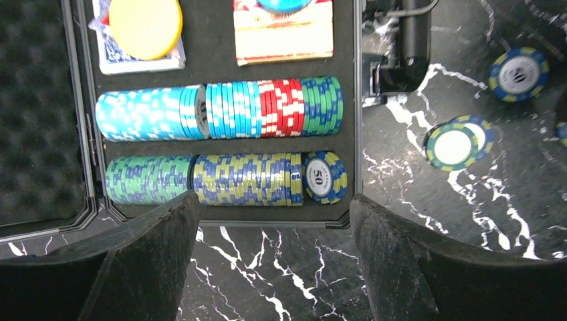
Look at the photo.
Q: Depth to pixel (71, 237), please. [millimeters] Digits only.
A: 304
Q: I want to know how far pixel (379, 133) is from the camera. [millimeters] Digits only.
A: 247
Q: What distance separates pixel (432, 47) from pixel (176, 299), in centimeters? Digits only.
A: 25.0
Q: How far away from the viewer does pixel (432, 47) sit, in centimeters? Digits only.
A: 23.1
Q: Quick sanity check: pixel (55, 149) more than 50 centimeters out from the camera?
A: No
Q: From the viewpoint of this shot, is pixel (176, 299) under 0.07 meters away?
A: No
